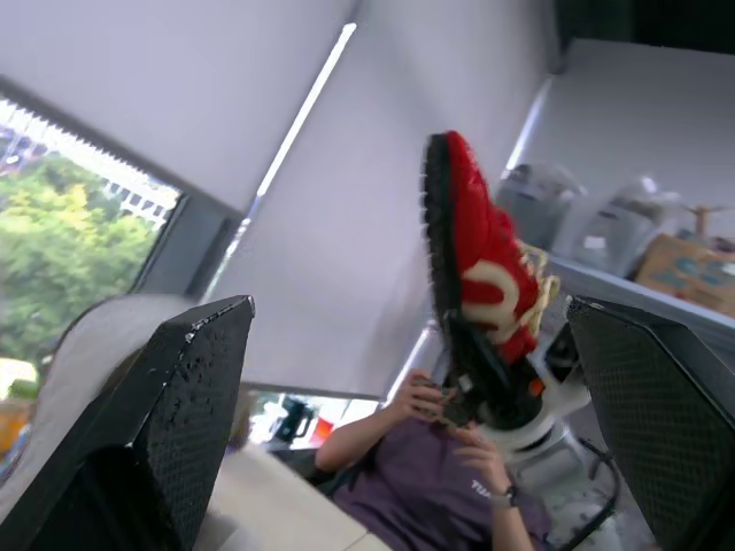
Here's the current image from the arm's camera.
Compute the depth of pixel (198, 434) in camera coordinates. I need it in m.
0.072 m.

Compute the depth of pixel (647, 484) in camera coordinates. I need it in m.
0.074 m.

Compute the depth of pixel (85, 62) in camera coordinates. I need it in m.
0.734 m.

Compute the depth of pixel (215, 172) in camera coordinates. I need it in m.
1.005 m.

